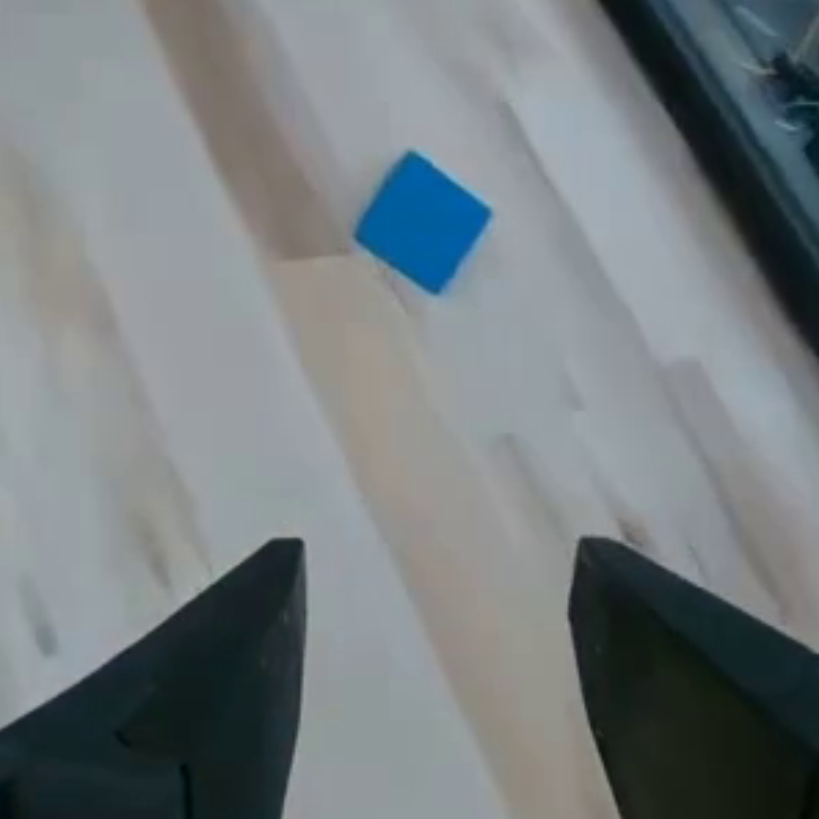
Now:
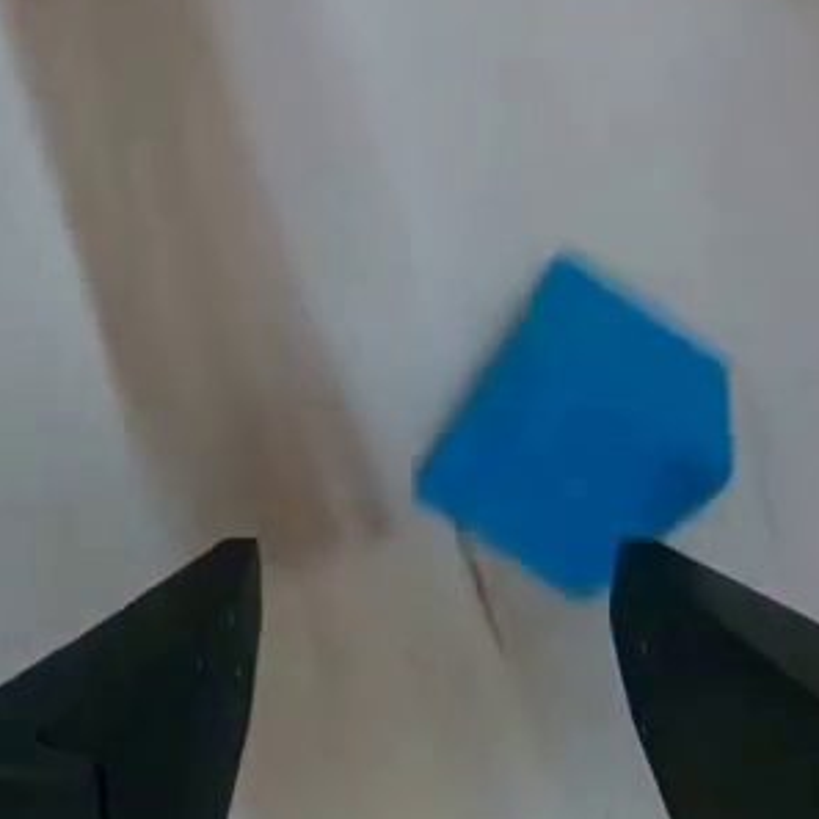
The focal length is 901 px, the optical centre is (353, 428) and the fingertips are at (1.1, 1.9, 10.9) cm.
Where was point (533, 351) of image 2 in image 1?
[404, 187]
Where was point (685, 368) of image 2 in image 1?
[472, 207]
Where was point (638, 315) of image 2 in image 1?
[451, 181]
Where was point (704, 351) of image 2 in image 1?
[482, 202]
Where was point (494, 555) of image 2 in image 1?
[394, 272]
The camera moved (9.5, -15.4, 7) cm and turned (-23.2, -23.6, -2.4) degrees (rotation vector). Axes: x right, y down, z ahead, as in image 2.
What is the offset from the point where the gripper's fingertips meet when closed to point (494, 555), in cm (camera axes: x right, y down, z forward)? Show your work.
Match in image 1: (394, 272)
Lens distortion: small
With the camera's turn undone = (394, 272) rotated by (23.2, 23.6, 2.4) degrees = (870, -204)
Disparity in y = -204 - 555 = -759 px
Pixels from centre = -204 - 428 = -632 px
Depth = (focal length * move down - pixels from centre * move ahead) / disparity = (901 * (-15.4) - (-632) * 7) / (-759) = (-13875.4 - (-4424)) / (-759) = -9451.4 / (-759) = 12.5 cm
Right of the camera = (x - centre x) * depth / focal length = (494 - 353) * 12.5 / 901 = 2.0 cm
Down from the camera = (y - centre y) * depth / focal length = (555 - 428) * 12.5 / 901 = 1.8 cm
Offset = (right, down, depth) - fingertips = (2.0, 1.8, 12.5) - (1.1, 1.9, 10.9) = (0.9, -0.1, 1.6) cm
Is that point where the fingertips would close? no
